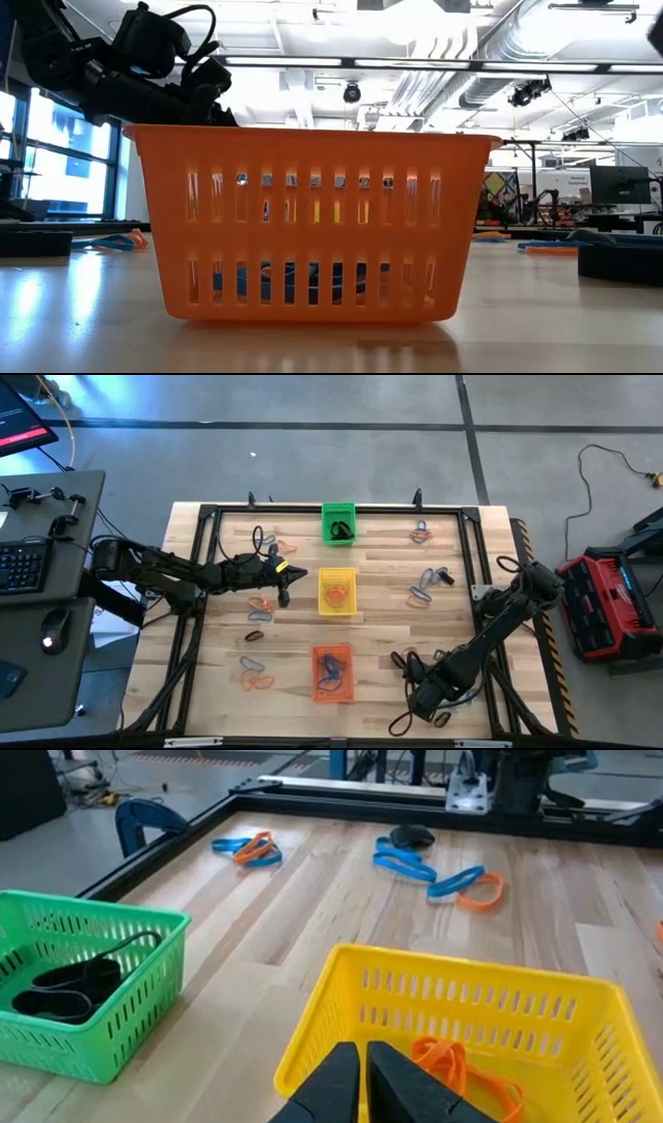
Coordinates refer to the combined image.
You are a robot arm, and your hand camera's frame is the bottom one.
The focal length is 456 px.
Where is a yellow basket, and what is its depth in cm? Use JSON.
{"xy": [490, 1051], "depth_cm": 26.6}
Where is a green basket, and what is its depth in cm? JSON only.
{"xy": [27, 996], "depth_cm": 27.9}
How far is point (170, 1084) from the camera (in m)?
0.254
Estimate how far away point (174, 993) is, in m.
0.305
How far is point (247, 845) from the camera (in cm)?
50.0
